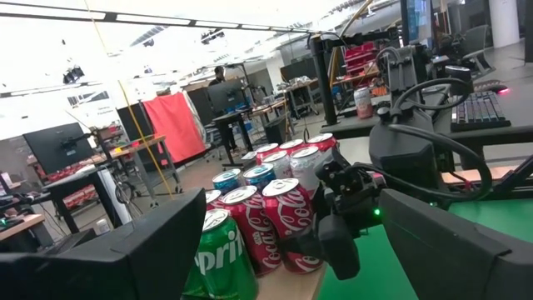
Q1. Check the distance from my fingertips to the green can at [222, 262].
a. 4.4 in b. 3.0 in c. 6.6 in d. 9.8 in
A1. d. 9.8 in

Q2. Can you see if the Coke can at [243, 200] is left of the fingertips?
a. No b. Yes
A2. b. Yes

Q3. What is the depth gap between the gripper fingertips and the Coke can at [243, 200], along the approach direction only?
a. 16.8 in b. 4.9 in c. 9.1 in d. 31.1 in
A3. c. 9.1 in

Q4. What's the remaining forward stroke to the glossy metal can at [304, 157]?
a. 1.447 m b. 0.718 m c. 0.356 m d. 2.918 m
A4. c. 0.356 m

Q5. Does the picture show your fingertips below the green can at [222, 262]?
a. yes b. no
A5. b. no

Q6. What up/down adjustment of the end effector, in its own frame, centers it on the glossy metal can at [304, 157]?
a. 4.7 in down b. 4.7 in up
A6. a. 4.7 in down

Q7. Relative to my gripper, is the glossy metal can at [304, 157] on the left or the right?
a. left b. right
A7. b. right

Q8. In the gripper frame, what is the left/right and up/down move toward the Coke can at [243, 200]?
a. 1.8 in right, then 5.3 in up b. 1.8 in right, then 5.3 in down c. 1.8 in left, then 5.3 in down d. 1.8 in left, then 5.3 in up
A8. c. 1.8 in left, then 5.3 in down

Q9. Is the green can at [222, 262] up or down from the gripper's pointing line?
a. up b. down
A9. b. down

